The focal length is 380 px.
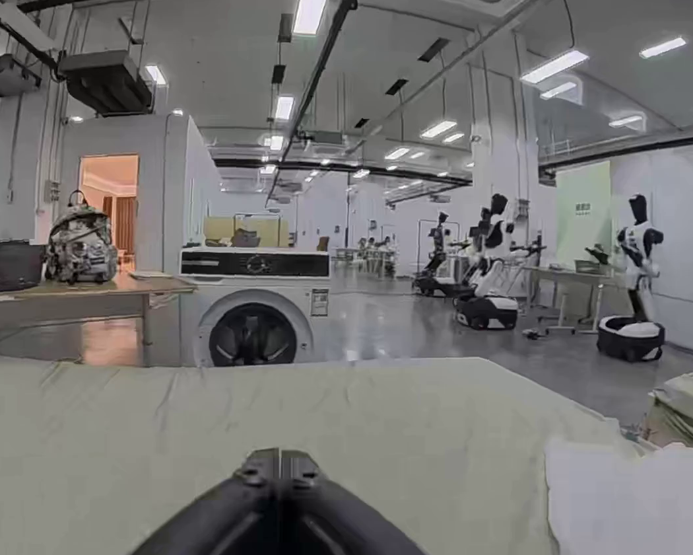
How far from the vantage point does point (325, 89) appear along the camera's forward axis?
25.118 feet

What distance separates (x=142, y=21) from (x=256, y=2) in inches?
82.31

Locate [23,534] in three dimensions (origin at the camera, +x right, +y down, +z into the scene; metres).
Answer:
(-0.333, 0.282, 0.231)

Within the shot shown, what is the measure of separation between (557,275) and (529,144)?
3.35 metres

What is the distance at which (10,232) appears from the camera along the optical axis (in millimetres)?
4281

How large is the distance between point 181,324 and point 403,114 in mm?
8055

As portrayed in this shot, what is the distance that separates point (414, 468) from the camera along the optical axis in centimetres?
49.9

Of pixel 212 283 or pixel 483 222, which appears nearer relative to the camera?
pixel 212 283

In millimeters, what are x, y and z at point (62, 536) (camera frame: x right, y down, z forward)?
(-290, 282, 254)

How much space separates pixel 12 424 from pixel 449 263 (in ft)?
23.32

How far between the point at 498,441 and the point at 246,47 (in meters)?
7.93

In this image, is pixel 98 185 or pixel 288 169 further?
pixel 288 169

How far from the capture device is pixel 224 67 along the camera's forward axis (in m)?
6.72

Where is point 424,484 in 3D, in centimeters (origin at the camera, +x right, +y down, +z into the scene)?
(11.6, 27.7, 45.8)

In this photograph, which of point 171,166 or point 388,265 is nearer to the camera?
point 171,166

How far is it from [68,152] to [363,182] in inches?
227.03

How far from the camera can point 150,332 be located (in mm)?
1304

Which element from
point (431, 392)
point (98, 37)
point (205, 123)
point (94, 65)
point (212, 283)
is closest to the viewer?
point (431, 392)

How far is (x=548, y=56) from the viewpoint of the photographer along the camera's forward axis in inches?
245.03

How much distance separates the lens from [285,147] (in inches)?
293.52

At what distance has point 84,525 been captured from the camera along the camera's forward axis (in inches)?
11.13

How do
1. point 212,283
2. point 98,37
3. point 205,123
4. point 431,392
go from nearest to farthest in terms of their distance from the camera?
point 431,392 → point 212,283 → point 98,37 → point 205,123

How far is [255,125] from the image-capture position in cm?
757.6
